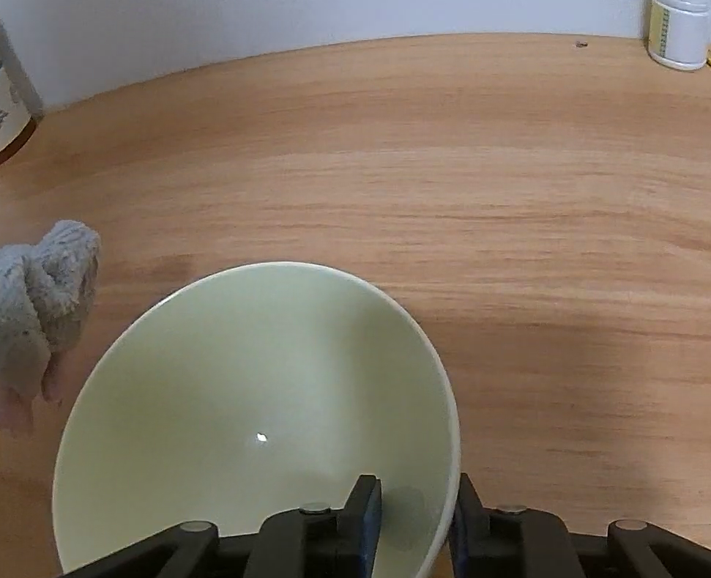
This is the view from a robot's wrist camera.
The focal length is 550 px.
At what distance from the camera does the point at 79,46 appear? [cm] Around 40.8 centimeters.
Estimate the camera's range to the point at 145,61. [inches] Around 16.3 inches.
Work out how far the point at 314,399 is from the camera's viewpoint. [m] Around 0.164 meters.
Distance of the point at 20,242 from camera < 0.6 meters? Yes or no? Yes.
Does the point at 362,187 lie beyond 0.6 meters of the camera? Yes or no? No.
